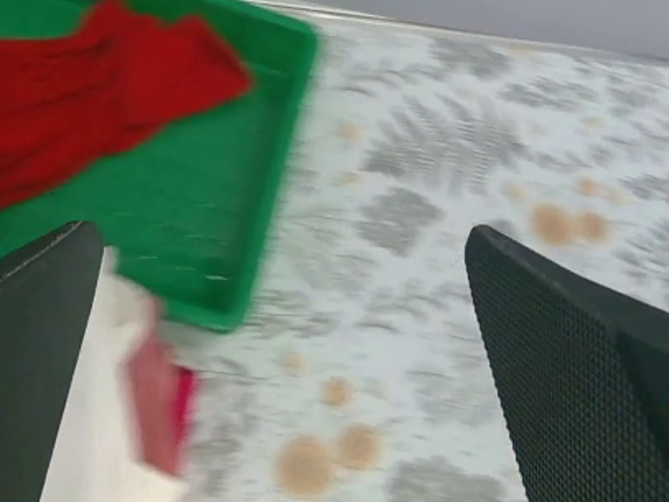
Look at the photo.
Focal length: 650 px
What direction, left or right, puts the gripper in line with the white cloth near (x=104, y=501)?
left

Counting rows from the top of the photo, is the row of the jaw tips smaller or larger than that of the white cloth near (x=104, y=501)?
smaller

